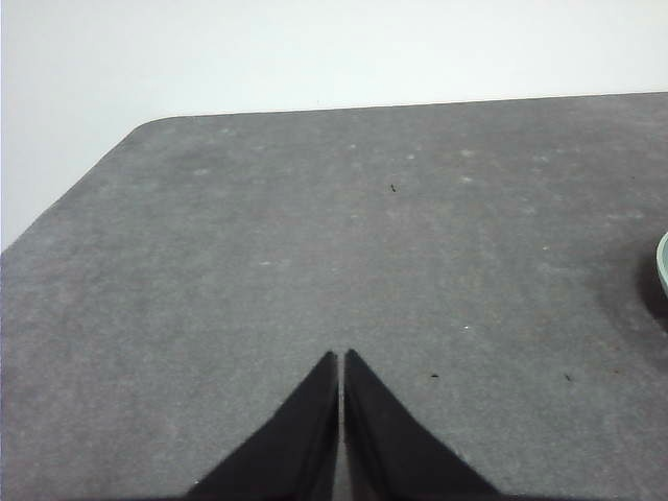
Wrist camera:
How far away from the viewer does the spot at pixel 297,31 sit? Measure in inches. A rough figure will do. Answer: That's 25 inches.
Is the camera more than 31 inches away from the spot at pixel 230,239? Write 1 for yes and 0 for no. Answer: 0
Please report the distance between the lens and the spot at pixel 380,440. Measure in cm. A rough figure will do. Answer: 8 centimeters or so.
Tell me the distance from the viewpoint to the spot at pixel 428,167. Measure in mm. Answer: It's 509 millimeters away.
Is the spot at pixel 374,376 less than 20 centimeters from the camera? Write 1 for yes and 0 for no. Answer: 1
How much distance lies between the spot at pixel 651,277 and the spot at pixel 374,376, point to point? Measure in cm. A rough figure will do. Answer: Estimated: 31 centimeters.
